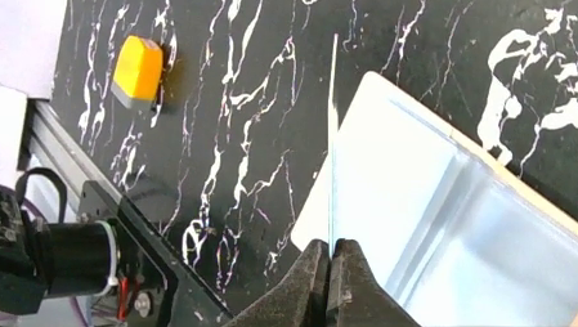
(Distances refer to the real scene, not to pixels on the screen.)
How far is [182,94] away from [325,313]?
359 millimetres

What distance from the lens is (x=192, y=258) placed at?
412 millimetres

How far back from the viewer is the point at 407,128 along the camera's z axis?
0.831 feet

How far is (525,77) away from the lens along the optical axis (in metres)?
0.21

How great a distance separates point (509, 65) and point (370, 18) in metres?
0.09

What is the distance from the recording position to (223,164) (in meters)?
0.39

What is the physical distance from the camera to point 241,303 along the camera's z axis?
360mm

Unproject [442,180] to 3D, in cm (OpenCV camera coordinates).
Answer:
(6.6, 0.7, 23.5)

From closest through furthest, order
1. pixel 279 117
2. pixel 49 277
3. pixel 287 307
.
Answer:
pixel 287 307
pixel 279 117
pixel 49 277

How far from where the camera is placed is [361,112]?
0.912ft

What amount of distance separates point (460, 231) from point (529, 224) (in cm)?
3.2

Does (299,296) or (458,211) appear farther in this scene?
(458,211)

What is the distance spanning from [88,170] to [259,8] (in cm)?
30.4

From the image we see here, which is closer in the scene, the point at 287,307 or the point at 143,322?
the point at 287,307

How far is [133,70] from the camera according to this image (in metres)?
0.46

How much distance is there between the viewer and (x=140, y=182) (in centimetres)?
48.7

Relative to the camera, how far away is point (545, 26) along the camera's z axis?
20.8cm

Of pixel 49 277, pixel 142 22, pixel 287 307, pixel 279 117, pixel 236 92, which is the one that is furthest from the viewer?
pixel 142 22

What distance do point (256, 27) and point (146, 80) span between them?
0.14 metres

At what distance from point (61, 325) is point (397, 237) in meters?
0.47

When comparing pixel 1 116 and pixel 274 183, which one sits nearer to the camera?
pixel 274 183

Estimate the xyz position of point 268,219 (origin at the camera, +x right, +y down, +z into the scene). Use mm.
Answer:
(-11, 34, 342)

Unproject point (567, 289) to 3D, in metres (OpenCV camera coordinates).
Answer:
(0.100, 0.045, 0.188)
